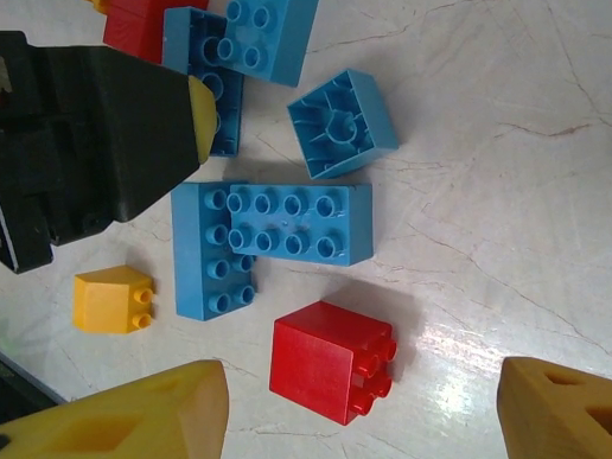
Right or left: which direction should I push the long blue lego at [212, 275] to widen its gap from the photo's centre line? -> left
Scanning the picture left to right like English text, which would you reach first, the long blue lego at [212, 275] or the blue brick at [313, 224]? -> the long blue lego
